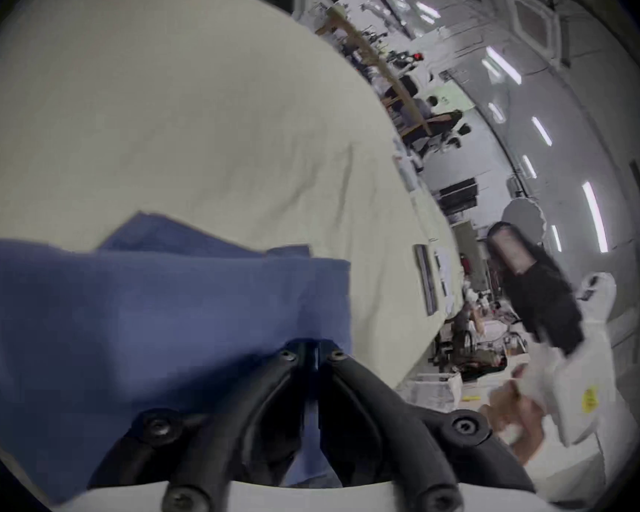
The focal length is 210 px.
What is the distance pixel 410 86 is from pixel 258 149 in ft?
12.757

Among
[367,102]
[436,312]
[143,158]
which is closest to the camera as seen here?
[143,158]

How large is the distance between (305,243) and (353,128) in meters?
0.328

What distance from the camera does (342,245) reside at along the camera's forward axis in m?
0.237

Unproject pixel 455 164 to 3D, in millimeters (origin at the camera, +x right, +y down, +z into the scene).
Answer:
(2830, -1862, 3524)

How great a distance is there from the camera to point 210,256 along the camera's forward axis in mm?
125

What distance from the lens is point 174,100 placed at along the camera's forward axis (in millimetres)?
115

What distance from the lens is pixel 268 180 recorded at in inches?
6.97

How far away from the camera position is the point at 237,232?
14.3 centimetres

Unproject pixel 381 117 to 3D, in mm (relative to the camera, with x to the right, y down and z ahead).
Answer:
(251, -551, 702)

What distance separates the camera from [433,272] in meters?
0.511

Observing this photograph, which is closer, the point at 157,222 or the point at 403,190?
the point at 157,222

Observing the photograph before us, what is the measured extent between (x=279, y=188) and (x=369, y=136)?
392mm

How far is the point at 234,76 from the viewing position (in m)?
0.172

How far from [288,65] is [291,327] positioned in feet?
1.369

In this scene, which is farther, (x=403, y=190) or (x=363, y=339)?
(x=403, y=190)

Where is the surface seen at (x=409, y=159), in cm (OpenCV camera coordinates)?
(28.1, -29.7, 57.6)

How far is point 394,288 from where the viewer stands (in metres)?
0.316

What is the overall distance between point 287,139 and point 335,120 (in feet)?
0.569

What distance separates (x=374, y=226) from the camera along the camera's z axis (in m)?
0.312

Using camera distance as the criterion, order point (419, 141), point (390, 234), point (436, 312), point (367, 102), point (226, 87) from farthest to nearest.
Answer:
point (419, 141) → point (367, 102) → point (436, 312) → point (390, 234) → point (226, 87)

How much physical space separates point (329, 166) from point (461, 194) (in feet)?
22.188

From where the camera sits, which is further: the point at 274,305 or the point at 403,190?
the point at 403,190
